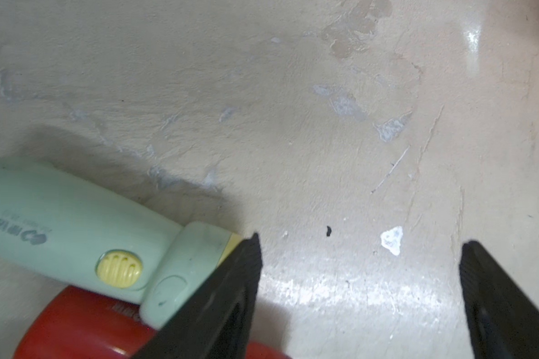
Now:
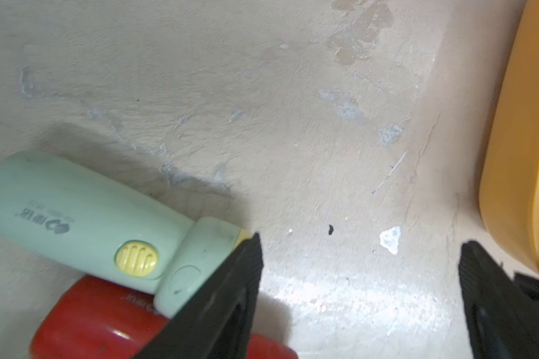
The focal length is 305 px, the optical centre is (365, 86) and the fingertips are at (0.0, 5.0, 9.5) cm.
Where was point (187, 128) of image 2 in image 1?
[174, 128]
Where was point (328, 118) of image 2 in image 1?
[323, 115]
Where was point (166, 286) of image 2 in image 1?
[150, 297]
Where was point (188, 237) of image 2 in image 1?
[174, 244]
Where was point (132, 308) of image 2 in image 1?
[118, 318]
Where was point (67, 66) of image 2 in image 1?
[48, 67]
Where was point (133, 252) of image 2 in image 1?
[115, 262]
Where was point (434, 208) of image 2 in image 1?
[438, 206]
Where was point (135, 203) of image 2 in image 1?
[119, 210]
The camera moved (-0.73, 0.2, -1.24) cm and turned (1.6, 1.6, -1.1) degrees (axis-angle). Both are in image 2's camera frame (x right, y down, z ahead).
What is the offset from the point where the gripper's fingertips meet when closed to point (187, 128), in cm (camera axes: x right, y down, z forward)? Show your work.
Same point in image 1: (174, 128)
Lens distortion: small
Without the rotation = (174, 128) rotated by (-1.6, -1.6, 1.1) degrees = (160, 134)
Parallax in x = 160 − 187 = -27 px
Pixels from centre = 160 − 365 = -205 px
Depth = (focal length × move right − pixels from centre × move ahead) / parallax = (305 × (-0.73) − (-205) × (-1.24)) / (-27) = (-222.65 − 254.2) / (-27) = -476.85 / (-27) = 17.7 cm
Right of the camera = (x − centre x) × depth / focal length = (187 − 365) × 17.7 / 305 = -10.3 cm
Down from the camera = (y − centre y) × depth / focal length = (128 − 86) × 17.7 / 305 = 2.4 cm
Offset = (right, down, depth) − fingertips = (-10.3, 2.4, 17.7) − (0.0, 5.0, 9.5) = (-10.3, -2.6, 8.2) cm
Is that point where the fingertips would close? no
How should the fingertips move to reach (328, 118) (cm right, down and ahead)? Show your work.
Same point in image 1: (323, 115)
Lens distortion: small
Without the rotation = (323, 115) rotated by (-1.6, -1.6, 1.1) degrees = (314, 123)
Parallax in x = 314 − 328 = -14 px
Pixels from centre = 314 − 365 = -51 px
Depth = (focal length × move right − pixels from centre × move ahead) / parallax = (305 × (-0.73) − (-51) × (-1.24)) / (-14) = (-222.65 − 63.24) / (-14) = -285.89 / (-14) = 20.4 cm
Right of the camera = (x − centre x) × depth / focal length = (328 − 365) × 20.4 / 305 = -2.5 cm
Down from the camera = (y − centre y) × depth / focal length = (118 − 86) × 20.4 / 305 = 2.1 cm
Offset = (right, down, depth) − fingertips = (-2.5, 2.1, 20.4) − (0.0, 5.0, 9.5) = (-2.5, -2.9, 10.9) cm
Is that point where the fingertips would close? no
